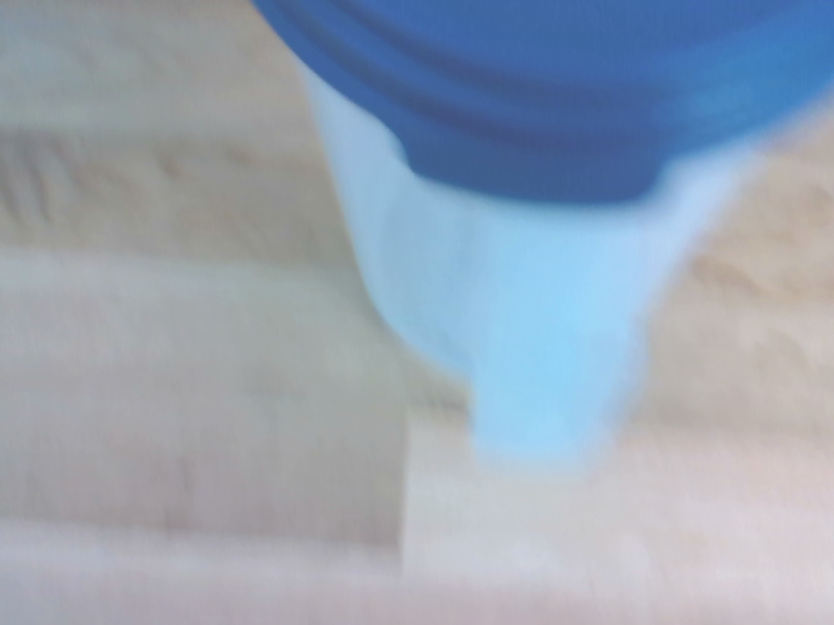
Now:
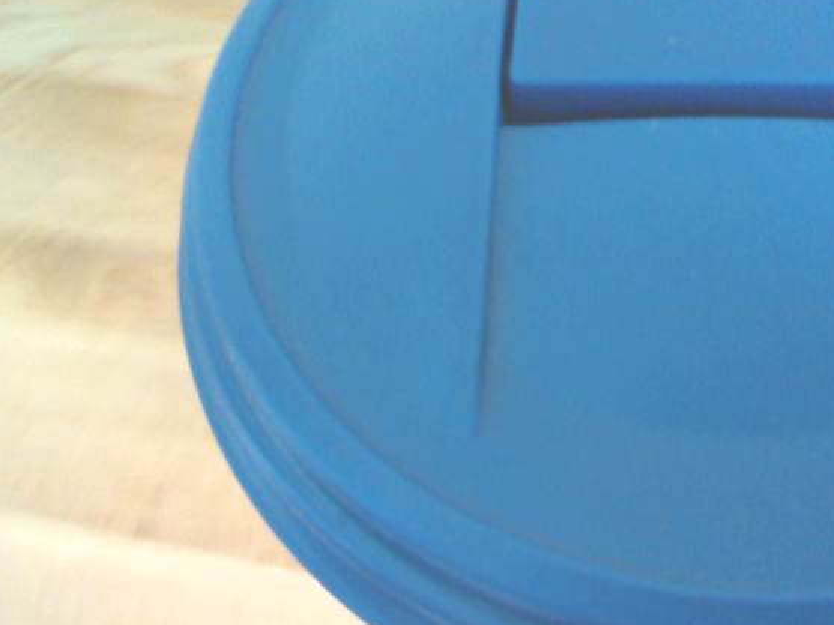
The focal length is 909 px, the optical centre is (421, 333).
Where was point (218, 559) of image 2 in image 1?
[279, 544]
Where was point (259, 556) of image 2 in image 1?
[331, 532]
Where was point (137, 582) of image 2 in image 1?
[181, 589]
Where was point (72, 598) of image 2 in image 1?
[101, 623]
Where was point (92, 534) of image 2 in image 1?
[110, 537]
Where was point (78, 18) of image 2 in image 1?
out of view
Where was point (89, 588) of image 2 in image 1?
[120, 606]
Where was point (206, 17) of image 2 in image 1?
out of view
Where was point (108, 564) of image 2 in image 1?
[139, 572]
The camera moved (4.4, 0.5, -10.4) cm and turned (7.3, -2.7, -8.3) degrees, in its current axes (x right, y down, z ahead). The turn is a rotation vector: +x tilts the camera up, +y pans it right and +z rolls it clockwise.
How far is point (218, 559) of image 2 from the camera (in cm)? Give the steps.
Same point in image 1: (279, 544)
Lens distortion: small
With the camera's turn undone = (279, 544) rotated by (-7.3, 2.7, 8.3) degrees = (280, 647)
Disparity in y = 647 - 559 = 88 px
Pixels from centre = 647 - 333 = 314 px
Depth = (focal length * move down - pixels from centre * move ahead) / disparity = (909 * 0.5 - 314 * (-10.4)) / 88 = (454.5 - (-3265.6)) / 88 = 3720.1 / 88 = 42.3 cm
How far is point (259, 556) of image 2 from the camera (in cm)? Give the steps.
Same point in image 1: (331, 532)
Lens distortion: small
With the camera's turn undone = (331, 532) rotated by (-7.3, 2.7, 8.3) degrees = (334, 643)
Disparity in y = 643 - 556 = 87 px
Pixels from centre = 643 - 333 = 310 px
Depth = (focal length * move down - pixels from centre * move ahead) / disparity = (909 * 0.5 - 310 * (-10.4)) / 87 = (454.5 - (-3224)) / 87 = 3678.5 / 87 = 42.3 cm
